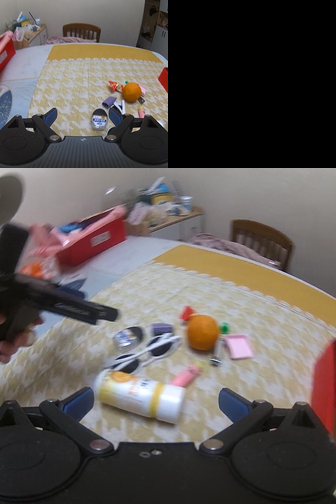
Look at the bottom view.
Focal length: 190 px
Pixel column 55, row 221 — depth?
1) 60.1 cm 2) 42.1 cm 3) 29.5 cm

1

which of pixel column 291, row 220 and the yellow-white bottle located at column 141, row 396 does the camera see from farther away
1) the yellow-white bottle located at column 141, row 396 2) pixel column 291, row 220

2

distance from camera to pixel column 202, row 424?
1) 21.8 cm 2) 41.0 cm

1

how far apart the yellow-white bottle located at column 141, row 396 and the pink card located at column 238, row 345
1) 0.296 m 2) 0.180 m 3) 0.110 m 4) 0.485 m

2

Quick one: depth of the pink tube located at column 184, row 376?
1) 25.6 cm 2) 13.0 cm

1

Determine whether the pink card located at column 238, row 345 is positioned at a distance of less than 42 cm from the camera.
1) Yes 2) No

1

